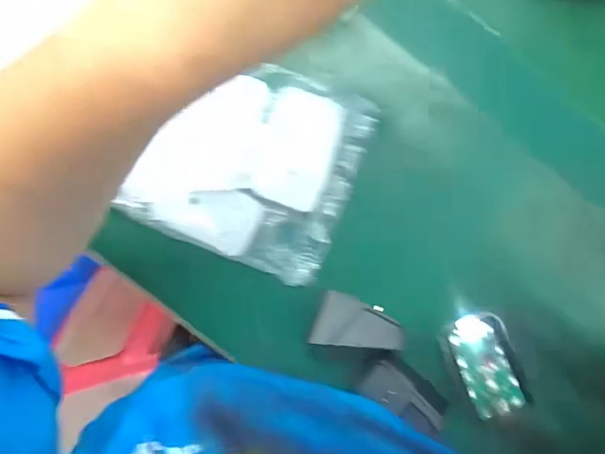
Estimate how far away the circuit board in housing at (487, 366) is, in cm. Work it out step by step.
Edge pixels: (468, 312), (506, 417)
Real size ~ 7.6 cm
Apparent size = sqrt((506 - 468)**2 + (417 - 312)**2) = 112 px
Focal length ~ 450 px
Depth = focal length * real size / apparent size = 450 * 7.6 / 112 = 30.5 cm
